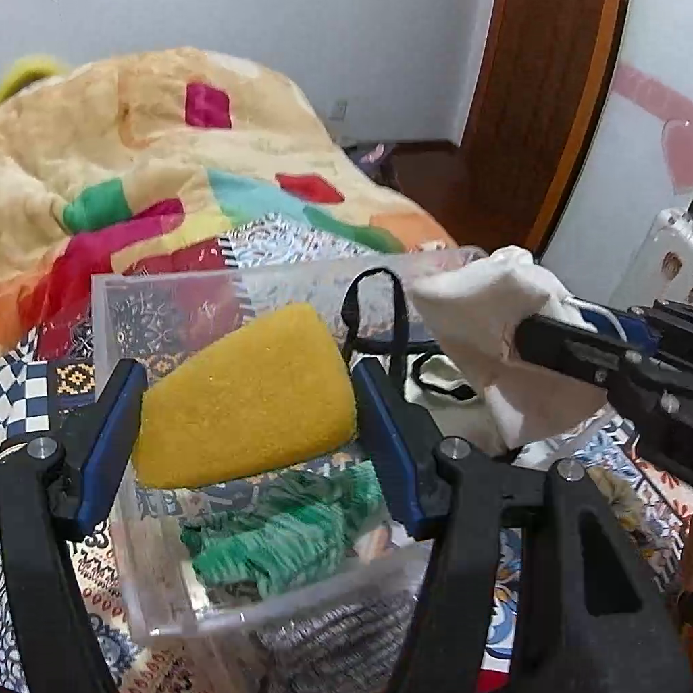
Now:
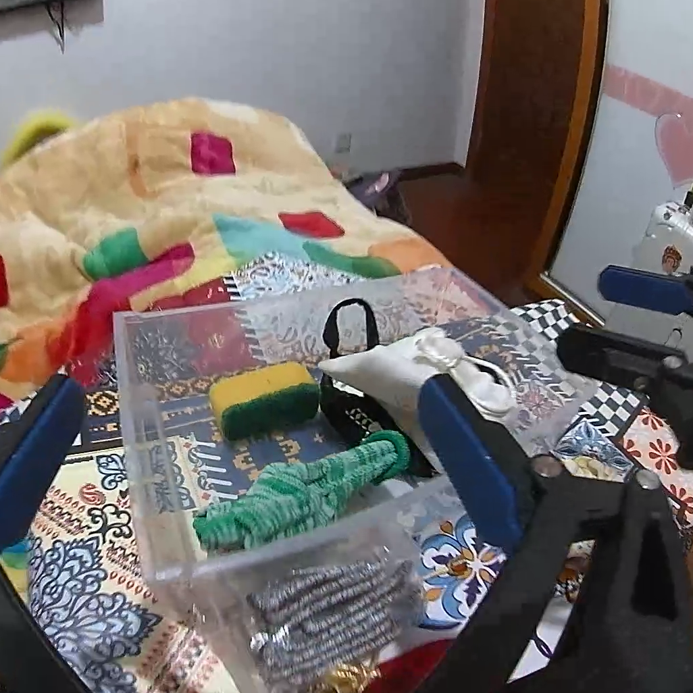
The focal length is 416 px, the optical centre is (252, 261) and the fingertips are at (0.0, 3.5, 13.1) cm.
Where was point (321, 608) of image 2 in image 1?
[339, 647]
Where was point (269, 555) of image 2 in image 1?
[291, 606]
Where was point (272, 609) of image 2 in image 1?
[283, 651]
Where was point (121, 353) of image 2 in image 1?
[99, 320]
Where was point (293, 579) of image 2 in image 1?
[309, 618]
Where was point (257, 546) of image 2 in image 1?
[275, 592]
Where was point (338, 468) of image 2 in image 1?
[362, 482]
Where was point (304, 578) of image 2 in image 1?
[321, 615]
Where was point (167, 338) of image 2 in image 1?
[152, 304]
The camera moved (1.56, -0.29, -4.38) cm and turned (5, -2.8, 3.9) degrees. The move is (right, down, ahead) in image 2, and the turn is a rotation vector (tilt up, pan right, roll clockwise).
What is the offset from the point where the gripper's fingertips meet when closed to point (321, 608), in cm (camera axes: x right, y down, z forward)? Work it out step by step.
Match in image 1: (339, 647)
Lens distortion: too large to triangulate
Estimated depth ≈ 12.6 cm
Right of the camera ≈ 2.9 cm
Down from the camera ≈ 14.4 cm
From the fingertips = (right, down, depth) − fingertips = (2.9, 14.4, 12.6) − (0.0, 3.5, 13.1) = (2.9, 10.9, -0.5) cm
Would closing now pinch that exact spot? no
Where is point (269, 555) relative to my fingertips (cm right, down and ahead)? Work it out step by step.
Match in image 1: (291, 606)
Lens distortion: too large to triangulate
Estimated depth ≈ 11.9 cm
Right of the camera ≈ 0.6 cm
Down from the camera ≈ 10.3 cm
From the fingertips = (right, down, depth) − fingertips = (0.6, 10.3, 11.9) − (0.0, 3.5, 13.1) = (0.6, 6.8, -1.2) cm
Would closing now pinch that exact spot? no
